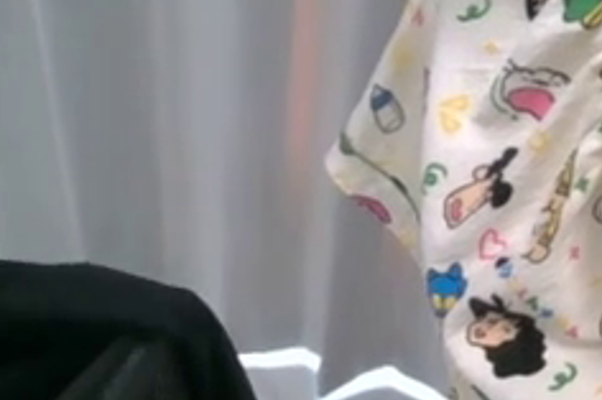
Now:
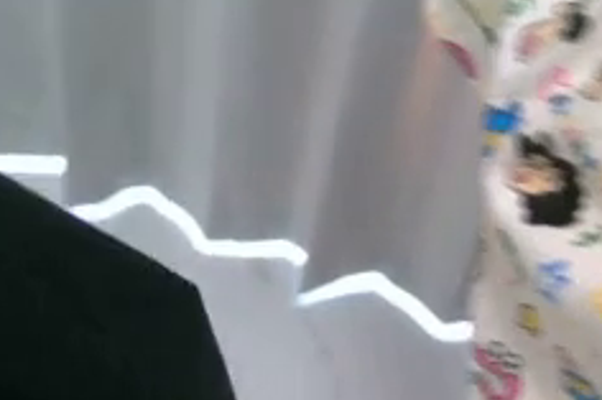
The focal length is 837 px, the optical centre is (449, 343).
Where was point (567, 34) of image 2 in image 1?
[494, 200]
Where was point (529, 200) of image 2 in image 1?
[492, 351]
